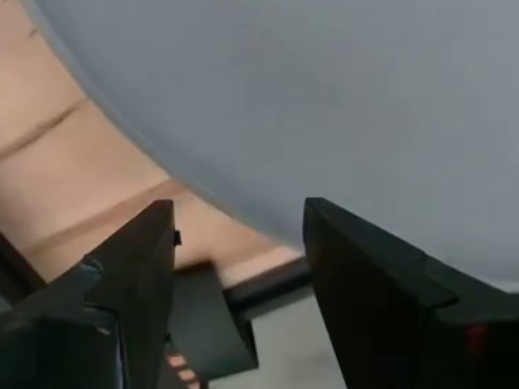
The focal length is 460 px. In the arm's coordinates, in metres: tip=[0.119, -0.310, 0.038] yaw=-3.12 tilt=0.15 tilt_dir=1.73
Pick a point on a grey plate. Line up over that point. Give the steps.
Grey plate: pixel (357, 42)
Where the gripper would land: (224, 129)
Offset right in the picture: about 0.040 m
Offset up in the picture: about 0.029 m
Picture right, in the arm's axes = (cos(yaw), sin(yaw)) = (cos(-3.12), sin(-3.12)) = (-1.000, -0.022)
Picture up, in the arm's axes = (-sin(yaw), cos(yaw)) = (0.022, -1.000)
Move = offset right * picture right + offset up * picture up = 0.040 * (-1.000, -0.022) + 0.029 * (0.022, -1.000) = (-0.039, -0.030) m
New position = tip + move = (0.119, -0.310) + (-0.039, -0.030) = (0.080, -0.340) m
Length of the move = sqrt((-0.039)^2 + (-0.030)^2) = 0.049 m
Lined up before the move (within 0.02 m)? 0.049 >= 0.02, so no
